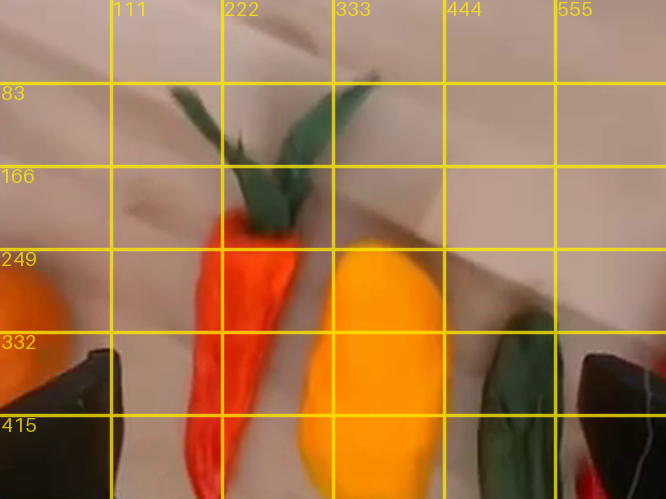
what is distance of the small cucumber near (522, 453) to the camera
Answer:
27.7 centimeters.
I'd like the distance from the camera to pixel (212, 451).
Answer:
30.3 centimeters.
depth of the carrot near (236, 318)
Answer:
26.8 centimeters.
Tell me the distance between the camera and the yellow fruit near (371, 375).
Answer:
24.8 centimeters.
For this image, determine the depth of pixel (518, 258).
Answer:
27.3 centimeters.
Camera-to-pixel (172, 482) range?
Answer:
34.5 centimeters.
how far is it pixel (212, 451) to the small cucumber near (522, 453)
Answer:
12.7 centimeters.
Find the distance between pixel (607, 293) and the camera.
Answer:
27.1 centimeters.
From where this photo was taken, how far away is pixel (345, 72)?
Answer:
26.1 centimeters.
